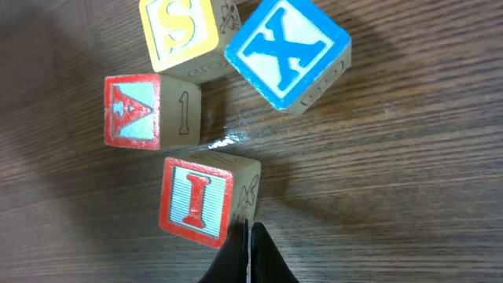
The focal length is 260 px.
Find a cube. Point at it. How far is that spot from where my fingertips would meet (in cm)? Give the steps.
Where the fingertips would meet: at (248, 234), depth ≈ 9.5 cm
Cube: at (210, 183), depth ≈ 9.2 cm
Ahead = object depth - fingertip depth = 9.2 - 9.5 = -0.3 cm
Right of the fingertips ≈ -1.4 cm
Down from the fingertips ≈ -1.9 cm
Distance = √(ahead² + right² + down²) = √((-0.3)² + (-1.4)² + (-1.9)²) = 2.4 cm
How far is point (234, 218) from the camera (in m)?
0.095
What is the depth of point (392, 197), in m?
0.097
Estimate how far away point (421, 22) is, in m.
0.090
